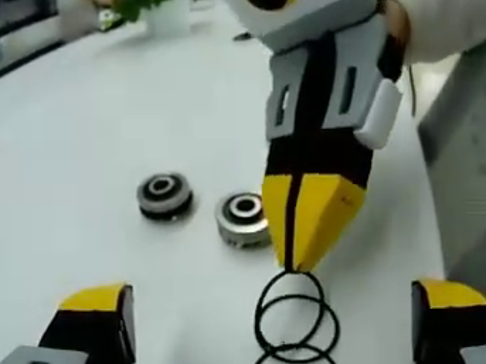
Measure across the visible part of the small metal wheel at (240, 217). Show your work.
True size ≈ 3.6 cm
Edge pixels: (236, 194), (247, 247)
Apparent size = √((247 − 236)² + (247 − 194)²) = 54 px
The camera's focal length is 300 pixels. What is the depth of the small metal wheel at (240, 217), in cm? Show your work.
Distance from the camera = focal length × true size / apparent size = 300 × 3.6 / 54 = 20.0 cm
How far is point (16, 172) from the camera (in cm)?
25.9
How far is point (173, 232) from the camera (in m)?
0.20
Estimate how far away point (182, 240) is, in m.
0.19
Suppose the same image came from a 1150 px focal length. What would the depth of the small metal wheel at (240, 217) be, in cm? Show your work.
Distance from the camera = focal length × true size / apparent size = 1150 × 3.6 / 54 = 76.7 cm
